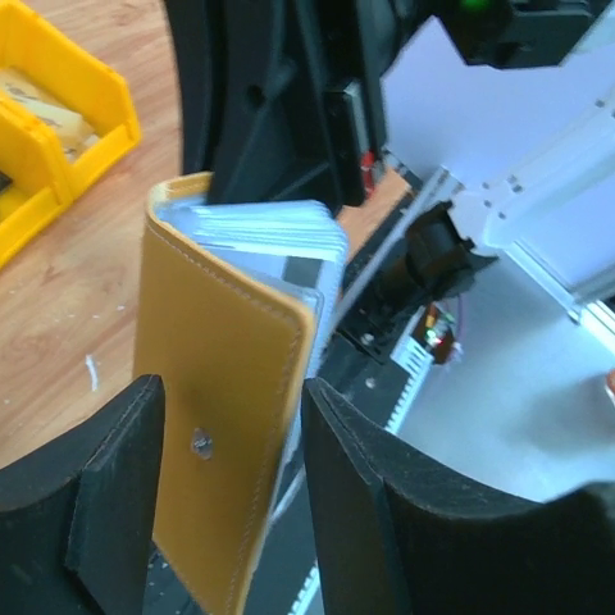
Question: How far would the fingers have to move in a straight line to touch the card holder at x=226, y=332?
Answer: about 0.013 m

